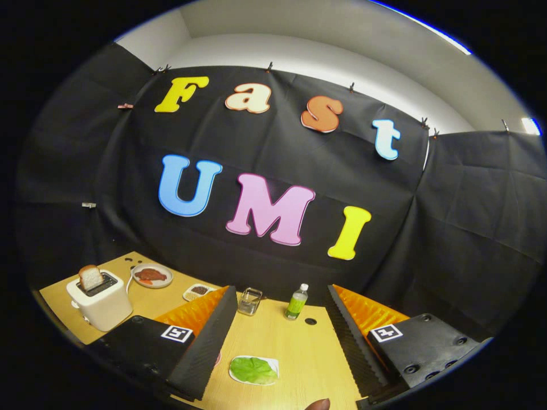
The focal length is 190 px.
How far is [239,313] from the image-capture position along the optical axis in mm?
622

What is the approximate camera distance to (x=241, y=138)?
0.836 m

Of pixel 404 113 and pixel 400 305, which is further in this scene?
pixel 404 113

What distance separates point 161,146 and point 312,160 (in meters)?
0.799

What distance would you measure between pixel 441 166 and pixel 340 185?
27.12 inches

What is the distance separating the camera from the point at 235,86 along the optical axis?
834mm

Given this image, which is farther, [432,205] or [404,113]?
[404,113]

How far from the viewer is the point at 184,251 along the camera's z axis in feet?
2.794

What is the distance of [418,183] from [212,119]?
1201mm

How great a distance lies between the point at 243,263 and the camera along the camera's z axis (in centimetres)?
84.8

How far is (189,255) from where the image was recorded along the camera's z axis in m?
0.852

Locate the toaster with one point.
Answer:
(99, 299)

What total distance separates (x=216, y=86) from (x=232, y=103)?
7.91 inches

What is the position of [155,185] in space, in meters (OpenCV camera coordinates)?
(-0.625, -0.121, 0.843)

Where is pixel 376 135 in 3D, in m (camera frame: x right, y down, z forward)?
(0.544, -0.441, 0.833)

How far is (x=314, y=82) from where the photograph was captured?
2.739 feet

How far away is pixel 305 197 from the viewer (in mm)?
834

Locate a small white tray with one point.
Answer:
[271, 363]
